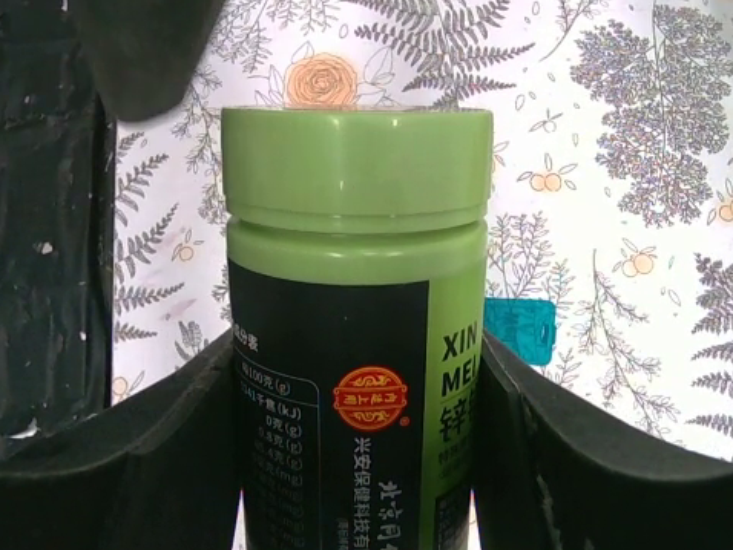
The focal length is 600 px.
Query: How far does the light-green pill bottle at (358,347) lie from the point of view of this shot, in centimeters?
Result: 9.7 centimeters
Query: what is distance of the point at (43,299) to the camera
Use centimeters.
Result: 30.9 centimeters
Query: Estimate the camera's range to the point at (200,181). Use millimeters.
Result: 317 millimeters
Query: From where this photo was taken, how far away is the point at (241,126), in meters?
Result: 0.095 meters
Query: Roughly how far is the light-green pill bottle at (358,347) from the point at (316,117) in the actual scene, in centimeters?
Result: 3.6 centimeters
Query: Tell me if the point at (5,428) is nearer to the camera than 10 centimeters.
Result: no
